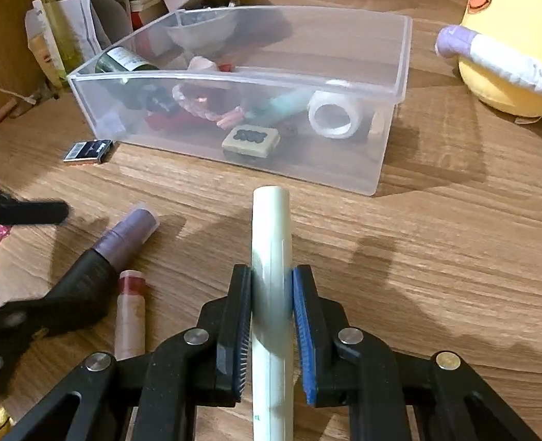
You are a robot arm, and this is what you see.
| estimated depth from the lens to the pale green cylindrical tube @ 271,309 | 11.3 cm |
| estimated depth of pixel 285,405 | 10.5 cm |
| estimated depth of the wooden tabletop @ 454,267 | 15.5 cm |
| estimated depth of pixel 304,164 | 19.6 cm |
